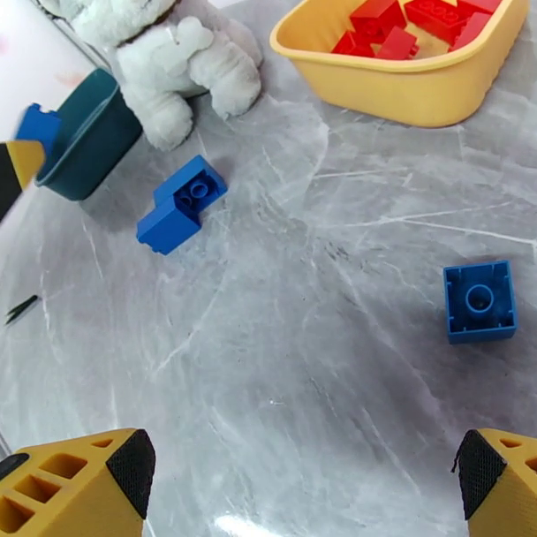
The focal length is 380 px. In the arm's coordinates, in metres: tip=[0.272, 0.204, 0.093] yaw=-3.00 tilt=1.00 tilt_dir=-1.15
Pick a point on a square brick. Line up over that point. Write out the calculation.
Square brick: at (479, 300)
Going straight down, the gripper lands at: (380, 448)
Error right in the image ≈ 0.055 m
Error up in the image ≈ 0.061 m
Image right, in the arm's axes = (cos(yaw), sin(yaw)) = (cos(-3.00), sin(-3.00)) = (-0.990, -0.141)
Image up, in the arm's axes = (-sin(yaw), cos(yaw)) = (0.141, -0.990)
Move = error right × image right + error up × image up = 0.055 × (-0.990, -0.141) + 0.061 × (0.141, -0.990) = (-0.046, -0.068) m
Goal = tip + move = (0.272, 0.204) + (-0.046, -0.068) = (0.226, 0.136) m
Length of the move = √((-0.046)² + (-0.068)²) = 0.082 m
Lined up before moving (within 0.02 m)? 0.082 ≥ 0.02, so no
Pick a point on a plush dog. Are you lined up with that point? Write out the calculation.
Plush dog: at (160, 52)
Going straight down, the gripper lands at: (380, 448)
Error right in the image ≈ -0.123 m
Error up in the image ≈ 0.276 m
Image right, in the arm's axes = (cos(yaw), sin(yaw)) = (cos(-3.00), sin(-3.00)) = (-0.990, -0.141)
Image up, in the arm's axes = (-sin(yaw), cos(yaw)) = (0.141, -0.990)
Move = error right × image right + error up × image up = -0.123 × (-0.990, -0.141) + 0.276 × (0.141, -0.990) = (0.161, -0.256) m
Goal = tip + move = (0.272, 0.204) + (0.161, -0.256) = (0.433, -0.052) m
Length of the move = √(0.161² + (-0.256)²) = 0.302 m
Lined up (within 0.02 m)? 0.302 ≥ 0.02, so no
